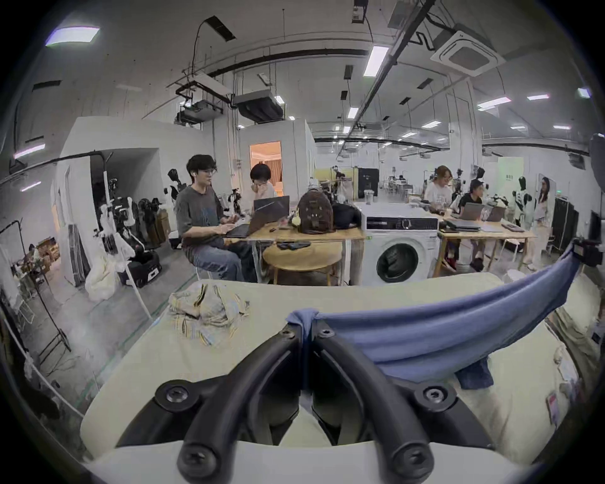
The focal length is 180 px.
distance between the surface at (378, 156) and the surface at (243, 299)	804 cm
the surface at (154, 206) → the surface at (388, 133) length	878 cm
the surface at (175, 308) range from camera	60 cm
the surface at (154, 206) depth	302 cm
